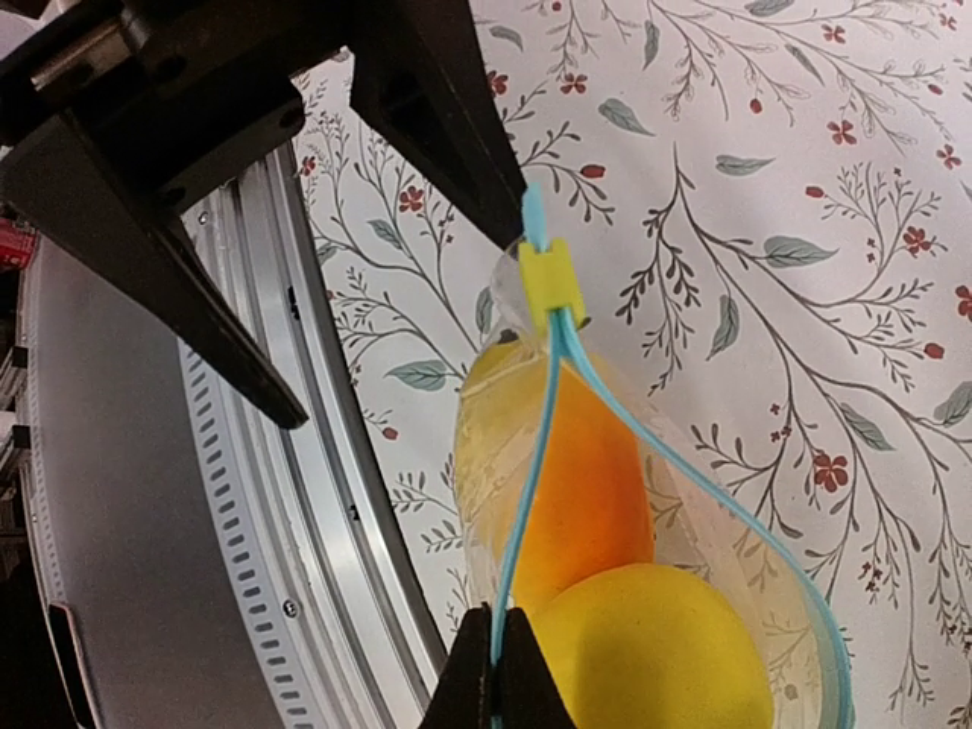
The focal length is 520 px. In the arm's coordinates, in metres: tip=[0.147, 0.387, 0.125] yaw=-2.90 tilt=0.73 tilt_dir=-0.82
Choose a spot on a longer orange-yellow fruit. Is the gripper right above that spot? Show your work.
Longer orange-yellow fruit: pixel (588, 527)
Where the gripper would land: (566, 572)
Gap right in the picture ≈ 0.006 m
Gap up in the picture ≈ 0.013 m
Picture right, in the arm's axes = (cos(yaw), sin(yaw)) = (cos(-2.90), sin(-2.90)) = (-0.971, -0.239)
Picture up, in the arm's axes = (-sin(yaw), cos(yaw)) = (0.239, -0.971)
Move = gap right × picture right + gap up × picture up = 0.006 × (-0.971, -0.239) + 0.013 × (0.239, -0.971) = (-0.003, -0.014) m
Goal = tip + move = (0.147, 0.387) + (-0.003, -0.014) = (0.144, 0.373) m
Length of the move = √((-0.003)² + (-0.014)²) = 0.014 m
Lined up (within 0.02 m)? 0.014 < 0.02, so yes
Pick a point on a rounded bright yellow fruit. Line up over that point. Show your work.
Rounded bright yellow fruit: pixel (646, 646)
Where the gripper would land: (566, 572)
Gap right in the picture ≈ 0.027 m
Gap up in the picture ≈ -0.011 m
Picture right, in the arm's axes = (cos(yaw), sin(yaw)) = (cos(-2.90), sin(-2.90)) = (-0.971, -0.239)
Picture up, in the arm's axes = (-sin(yaw), cos(yaw)) = (0.239, -0.971)
Move = gap right × picture right + gap up × picture up = 0.027 × (-0.971, -0.239) + (-0.011) × (0.239, -0.971) = (-0.029, 0.004) m
Goal = tip + move = (0.147, 0.387) + (-0.029, 0.004) = (0.118, 0.391) m
Length of the move = √((-0.029)² + 0.004²) = 0.029 m
Lined up before moving (within 0.02 m)? 0.029 ≥ 0.02, so no
